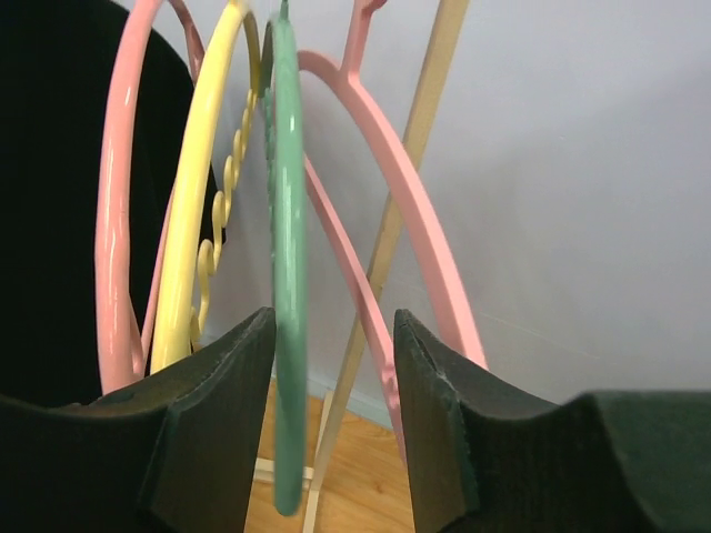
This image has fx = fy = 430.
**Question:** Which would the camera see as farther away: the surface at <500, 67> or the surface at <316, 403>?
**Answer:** the surface at <316, 403>

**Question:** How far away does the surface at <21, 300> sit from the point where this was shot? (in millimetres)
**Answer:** 366 mm

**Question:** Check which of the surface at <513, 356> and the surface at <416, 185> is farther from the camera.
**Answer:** the surface at <513, 356>

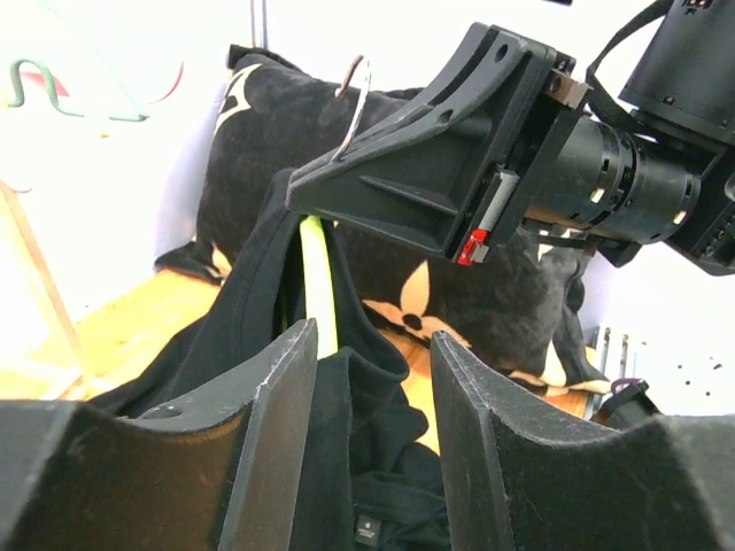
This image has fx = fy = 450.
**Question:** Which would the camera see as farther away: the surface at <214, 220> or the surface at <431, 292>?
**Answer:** the surface at <214, 220>

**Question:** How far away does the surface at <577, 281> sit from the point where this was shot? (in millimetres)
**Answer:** 625 mm

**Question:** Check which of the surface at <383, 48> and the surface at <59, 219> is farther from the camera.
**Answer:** the surface at <383, 48>

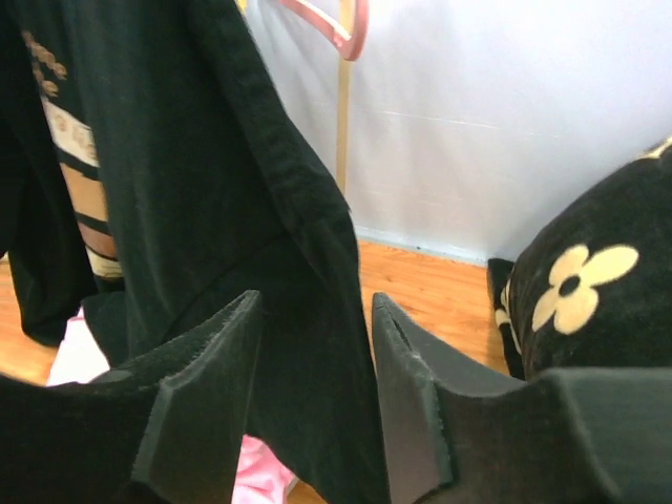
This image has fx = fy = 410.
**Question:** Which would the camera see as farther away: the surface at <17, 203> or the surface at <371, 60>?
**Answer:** the surface at <371, 60>

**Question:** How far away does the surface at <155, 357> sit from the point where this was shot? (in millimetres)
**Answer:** 87 mm

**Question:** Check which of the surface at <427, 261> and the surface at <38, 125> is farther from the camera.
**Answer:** the surface at <427, 261>

